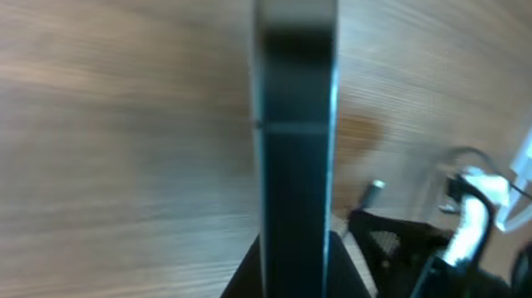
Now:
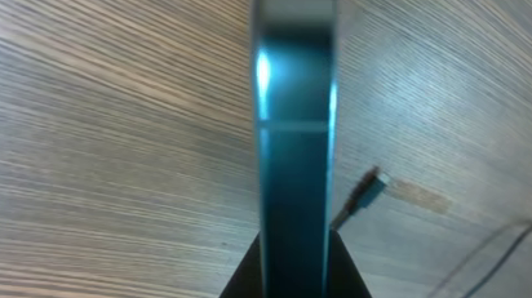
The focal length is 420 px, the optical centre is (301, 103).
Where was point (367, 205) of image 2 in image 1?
hidden
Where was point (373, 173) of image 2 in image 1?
hidden
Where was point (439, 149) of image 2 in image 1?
[354, 77]
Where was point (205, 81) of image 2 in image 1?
[93, 54]
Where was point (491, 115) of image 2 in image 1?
[397, 35]
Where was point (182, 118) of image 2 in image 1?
[78, 97]
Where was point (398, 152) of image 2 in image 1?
hidden
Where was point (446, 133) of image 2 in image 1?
[357, 61]
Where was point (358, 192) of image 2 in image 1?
hidden
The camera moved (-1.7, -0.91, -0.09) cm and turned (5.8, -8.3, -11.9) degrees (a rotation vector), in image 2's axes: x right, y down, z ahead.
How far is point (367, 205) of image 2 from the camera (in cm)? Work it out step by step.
Match in image 1: hidden, so can't triangulate
Estimated depth ≈ 31.4 cm
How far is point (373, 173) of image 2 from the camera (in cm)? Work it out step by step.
Match in image 1: hidden, so can't triangulate
Estimated depth ≈ 30.8 cm
